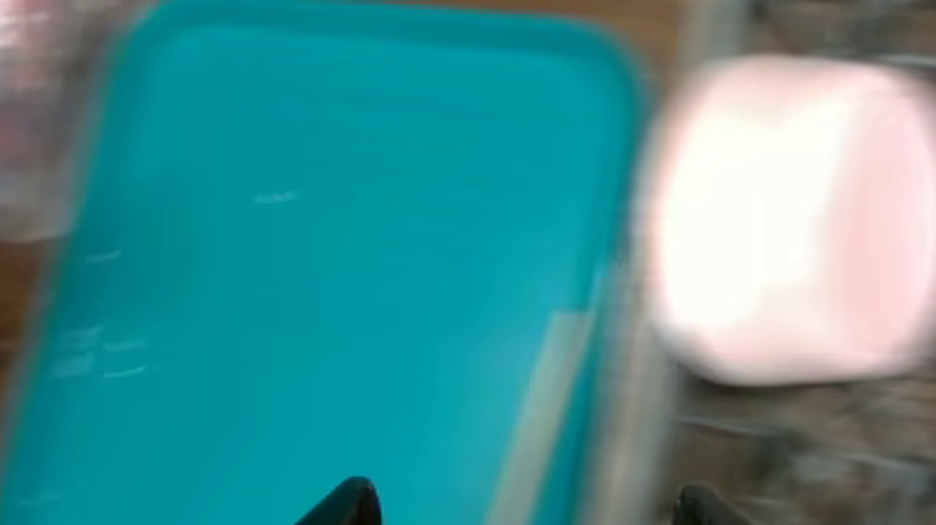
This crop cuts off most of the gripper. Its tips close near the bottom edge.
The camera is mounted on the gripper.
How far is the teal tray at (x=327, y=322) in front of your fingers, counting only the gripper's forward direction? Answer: ~9.8in.
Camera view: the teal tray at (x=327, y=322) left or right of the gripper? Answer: Left.
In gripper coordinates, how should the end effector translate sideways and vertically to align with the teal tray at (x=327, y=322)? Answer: 3.9in left, then 4.6in down.
